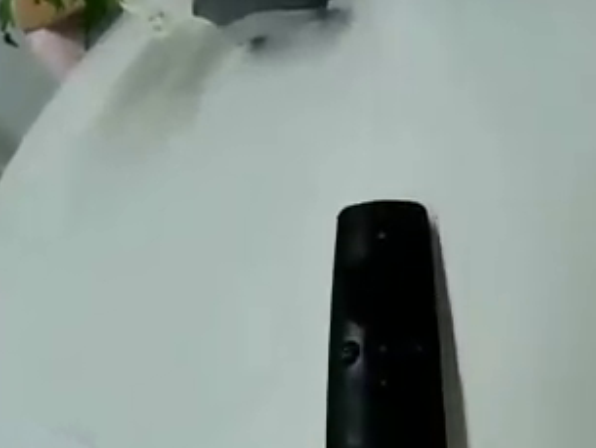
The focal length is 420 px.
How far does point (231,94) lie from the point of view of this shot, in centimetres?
Roughly 33cm.
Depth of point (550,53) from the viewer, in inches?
Its depth is about 8in.
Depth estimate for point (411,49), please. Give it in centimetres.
Somewhere near 26cm.
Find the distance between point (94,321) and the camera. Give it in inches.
I'd say 10in.
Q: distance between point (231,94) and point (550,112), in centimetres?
approx 24cm
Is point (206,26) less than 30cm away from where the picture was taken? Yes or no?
No.
